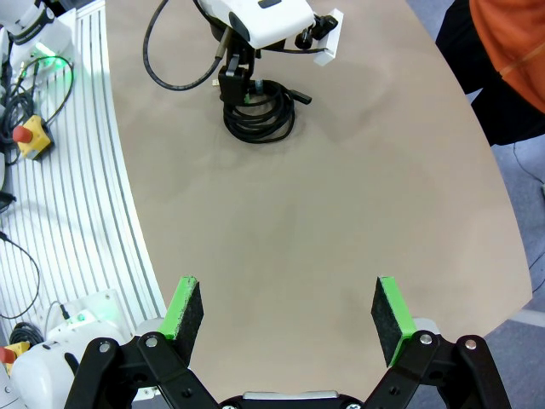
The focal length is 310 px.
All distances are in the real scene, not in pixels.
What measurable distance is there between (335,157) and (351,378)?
0.329 m

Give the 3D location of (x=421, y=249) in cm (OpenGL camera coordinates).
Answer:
(22.4, -5.7, -42.8)

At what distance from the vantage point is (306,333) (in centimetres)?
41.2

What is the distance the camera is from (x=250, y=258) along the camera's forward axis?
42.7cm

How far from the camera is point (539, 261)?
4.181 ft

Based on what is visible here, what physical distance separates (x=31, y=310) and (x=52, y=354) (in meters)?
0.316

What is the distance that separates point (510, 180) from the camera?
134.4 centimetres

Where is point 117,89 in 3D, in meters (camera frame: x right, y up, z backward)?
(-0.268, 0.210, -0.466)

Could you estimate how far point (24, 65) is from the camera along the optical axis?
0.565 m

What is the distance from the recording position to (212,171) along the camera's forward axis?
444 mm

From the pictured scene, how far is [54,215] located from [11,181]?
8.06 inches

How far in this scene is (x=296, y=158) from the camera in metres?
0.447

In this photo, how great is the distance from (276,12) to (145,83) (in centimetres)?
32.3

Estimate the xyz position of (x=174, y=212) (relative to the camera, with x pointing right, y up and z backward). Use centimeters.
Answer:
(-14.2, -0.2, -43.6)

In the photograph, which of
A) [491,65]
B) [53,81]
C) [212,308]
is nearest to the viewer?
[212,308]

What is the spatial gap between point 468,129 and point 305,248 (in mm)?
356

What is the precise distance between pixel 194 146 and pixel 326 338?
340mm

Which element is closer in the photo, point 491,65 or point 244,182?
point 244,182

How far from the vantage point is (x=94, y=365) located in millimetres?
80

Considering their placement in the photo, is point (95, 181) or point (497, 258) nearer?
point (497, 258)

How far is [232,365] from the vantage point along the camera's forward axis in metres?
0.405

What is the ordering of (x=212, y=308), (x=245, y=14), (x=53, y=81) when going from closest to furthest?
(x=245, y=14) → (x=212, y=308) → (x=53, y=81)

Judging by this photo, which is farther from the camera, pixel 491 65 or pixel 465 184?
pixel 491 65
